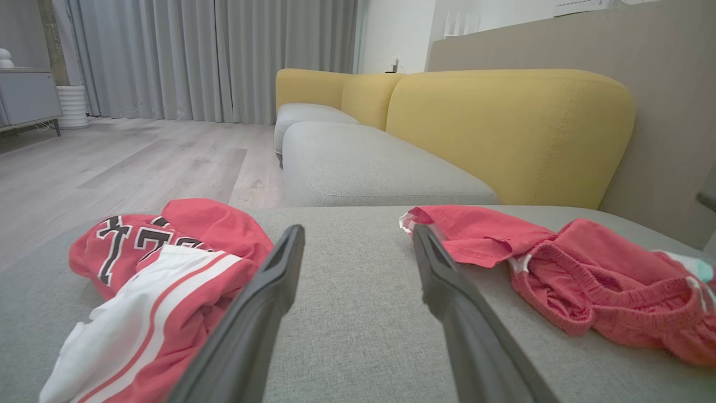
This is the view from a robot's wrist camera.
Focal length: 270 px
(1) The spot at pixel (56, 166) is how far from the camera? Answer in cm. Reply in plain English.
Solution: The range from the camera to the spot at pixel (56, 166) is 149.2 centimeters.
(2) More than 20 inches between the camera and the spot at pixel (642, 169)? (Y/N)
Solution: Y.
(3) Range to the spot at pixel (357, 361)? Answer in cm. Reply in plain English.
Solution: The depth of the spot at pixel (357, 361) is 20.1 centimeters.
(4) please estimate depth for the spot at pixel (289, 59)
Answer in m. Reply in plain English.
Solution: Along the camera's viewing axis, the spot at pixel (289, 59) is 3.246 meters out.
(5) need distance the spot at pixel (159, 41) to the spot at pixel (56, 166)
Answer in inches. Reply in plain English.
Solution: A string stretched from the spot at pixel (159, 41) to the spot at pixel (56, 166) would measure 82.4 inches.
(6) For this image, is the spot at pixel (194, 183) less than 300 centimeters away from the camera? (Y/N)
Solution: Y.
